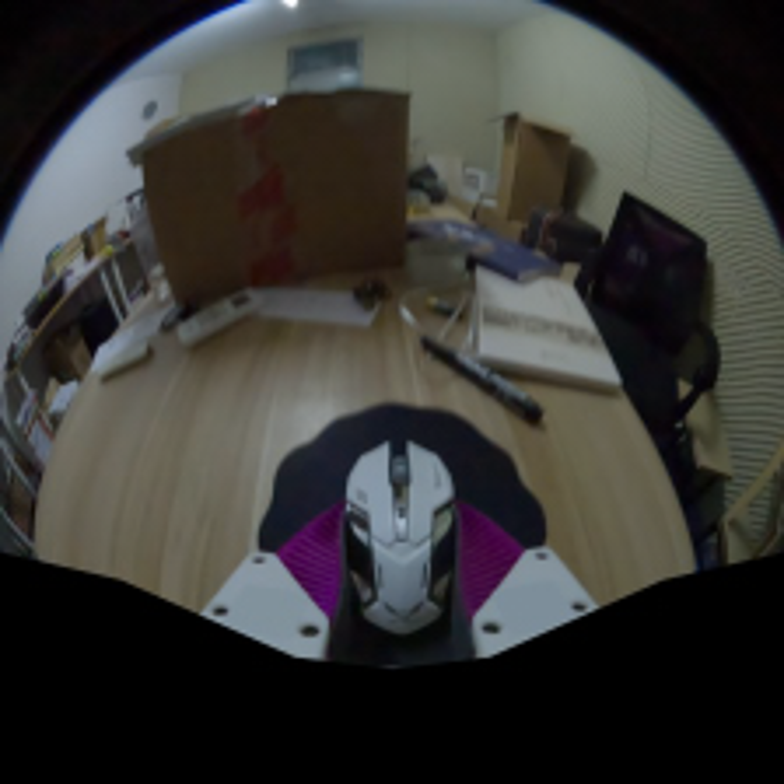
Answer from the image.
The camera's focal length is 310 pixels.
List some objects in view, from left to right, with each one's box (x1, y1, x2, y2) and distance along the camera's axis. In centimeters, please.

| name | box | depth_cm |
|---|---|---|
| cardboard box | [130, 91, 410, 304] | 34.4 |
| white remote control | [178, 290, 252, 346] | 36.9 |
| white paper sheet | [256, 287, 378, 329] | 40.2 |
| black mouse pad | [259, 406, 546, 665] | 21.8 |
| blue book | [410, 220, 560, 284] | 49.1 |
| black marker pen | [420, 336, 542, 424] | 26.2 |
| white book | [472, 266, 623, 388] | 33.3 |
| cardboard box | [497, 112, 570, 224] | 132.4 |

